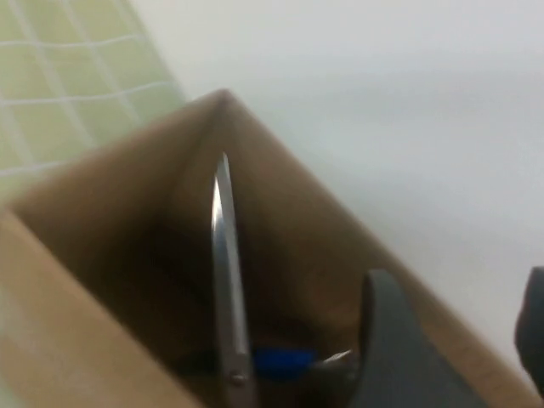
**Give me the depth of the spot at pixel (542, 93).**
Around 31.1 centimetres.

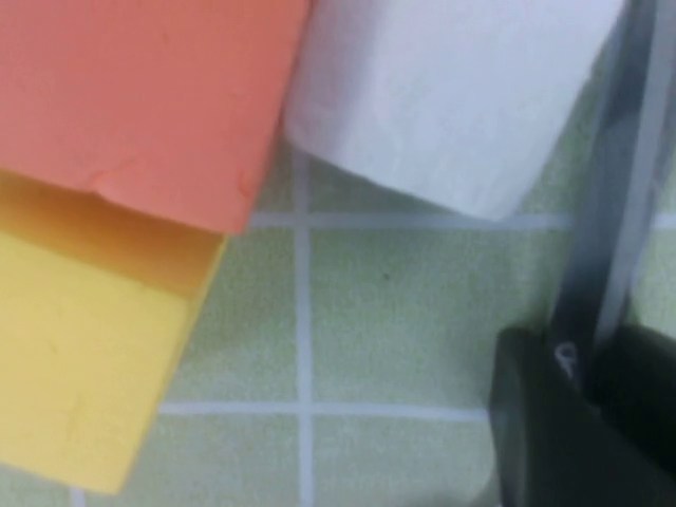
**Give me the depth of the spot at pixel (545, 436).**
Around 8.3 centimetres.

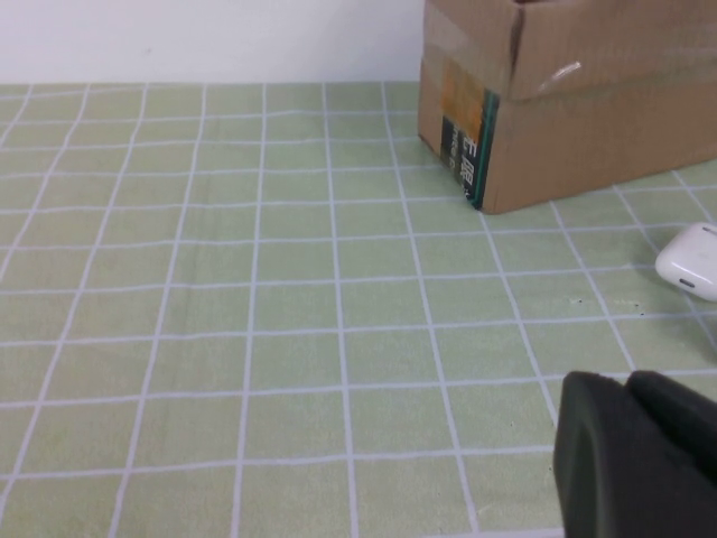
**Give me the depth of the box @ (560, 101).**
Around 40.4 centimetres.

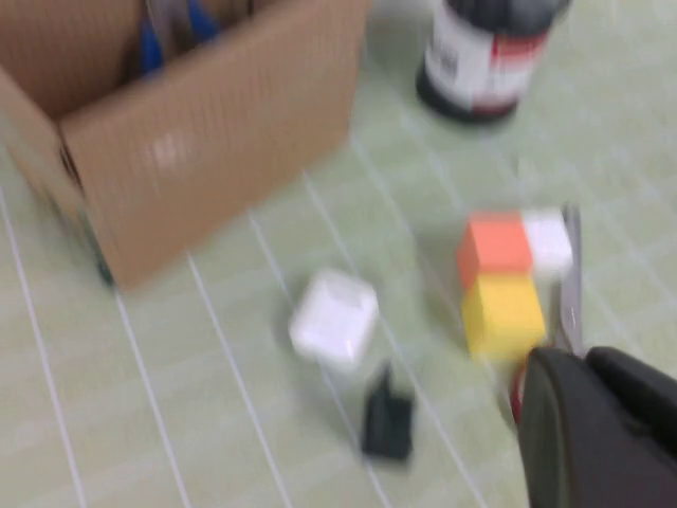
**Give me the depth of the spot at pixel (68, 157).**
Around 29.2 centimetres.

